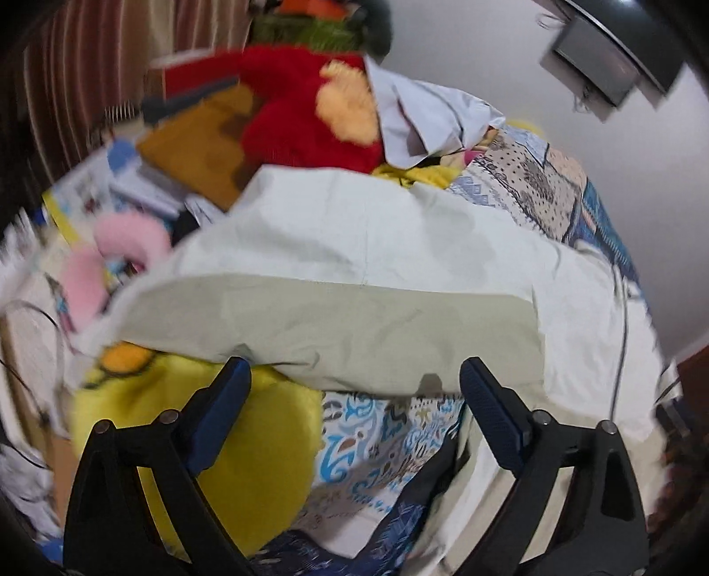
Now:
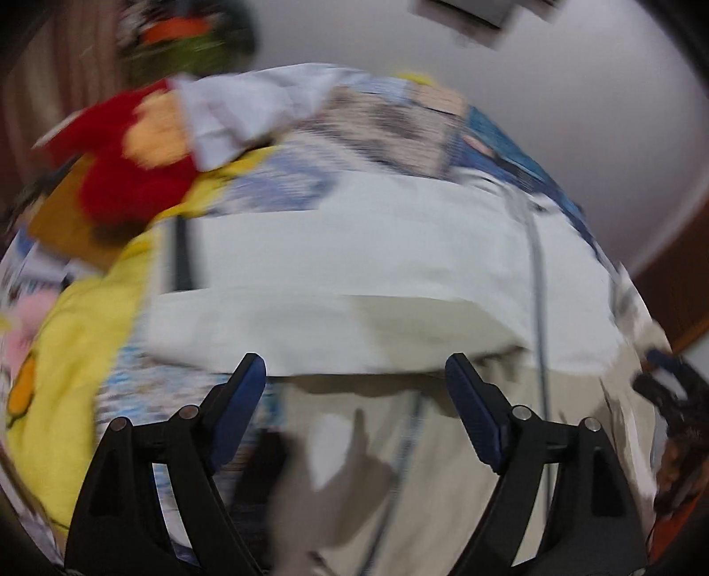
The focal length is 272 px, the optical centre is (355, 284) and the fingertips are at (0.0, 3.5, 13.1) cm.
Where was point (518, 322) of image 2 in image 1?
[605, 383]
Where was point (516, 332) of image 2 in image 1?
[603, 390]
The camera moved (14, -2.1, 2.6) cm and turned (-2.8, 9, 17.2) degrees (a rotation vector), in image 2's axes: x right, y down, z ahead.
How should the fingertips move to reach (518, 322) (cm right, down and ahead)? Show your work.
Same point in image 1: (605, 383)
Lens distortion: too large to triangulate
Depth by eye ~ 25.7 cm
Right of the camera ~ 17.9 cm
Down from the camera ~ 4.1 cm
Offset = (right, down, depth) - fingertips = (17.9, 4.1, 25.7) - (0.0, 3.5, 13.1) = (17.9, 0.6, 12.6) cm
Is that point where the fingertips would close? no
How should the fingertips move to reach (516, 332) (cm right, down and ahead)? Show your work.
Same point in image 1: (603, 390)
Lens distortion: too large to triangulate
Depth by eye ~ 25.3 cm
Right of the camera ~ 17.5 cm
Down from the camera ~ 5.1 cm
Offset = (right, down, depth) - fingertips = (17.5, 5.1, 25.3) - (0.0, 3.5, 13.1) = (17.5, 1.6, 12.2) cm
Is that point where the fingertips would close? no
